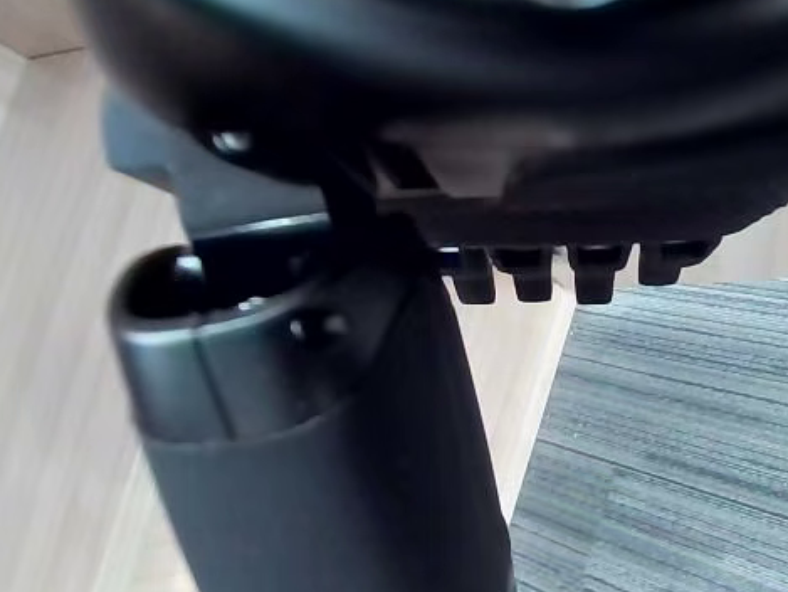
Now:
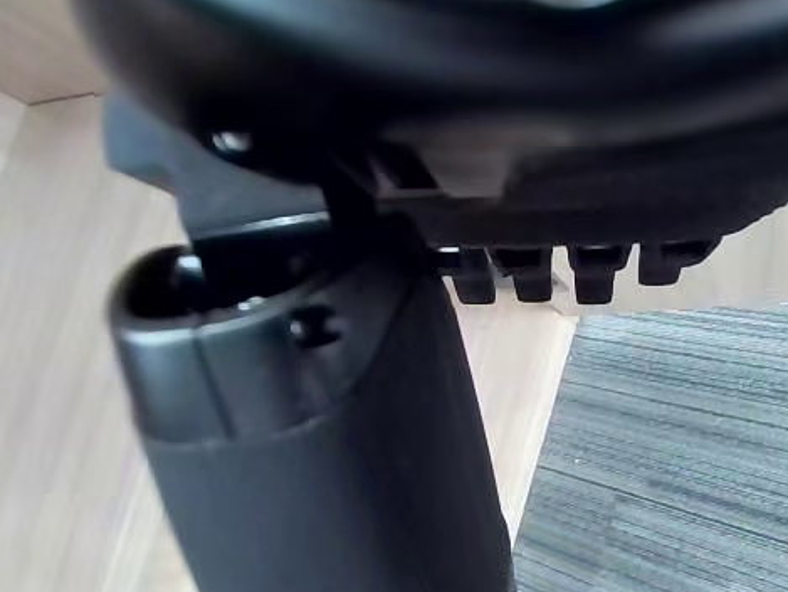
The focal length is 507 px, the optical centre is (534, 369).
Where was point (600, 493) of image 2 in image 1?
[598, 466]
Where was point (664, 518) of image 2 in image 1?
[661, 492]
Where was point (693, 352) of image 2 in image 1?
[694, 327]
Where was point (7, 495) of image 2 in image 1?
[10, 450]
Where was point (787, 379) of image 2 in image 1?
[787, 355]
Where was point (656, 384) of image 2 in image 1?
[656, 359]
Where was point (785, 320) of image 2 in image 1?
[787, 296]
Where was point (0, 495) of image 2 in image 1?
[3, 450]
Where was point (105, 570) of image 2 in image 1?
[110, 522]
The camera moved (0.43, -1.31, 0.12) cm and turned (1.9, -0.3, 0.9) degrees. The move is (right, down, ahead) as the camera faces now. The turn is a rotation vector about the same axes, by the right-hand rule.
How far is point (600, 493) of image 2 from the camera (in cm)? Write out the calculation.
Match in image 1: (598, 466)
Lens distortion: small
Corrected for the turn = (598, 466) rotated by (-1.9, 0.3, -0.9) degrees = (603, 483)
Parallax in y = 483 - 493 = -10 px
Pixels from centre = 483 - 369 = 114 px
Depth = (focal length × move down - pixels from centre × move ahead) / parallax = (507 × (-1.31) - 114 × 0.12) / (-10) = (-664.17 - 13.68) / (-10) = -677.85 / (-10) = 67.8 cm
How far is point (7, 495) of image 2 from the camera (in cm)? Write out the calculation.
Match in image 1: (10, 450)
Lens distortion: too large to triangulate
Estimated depth ≈ 33.8 cm
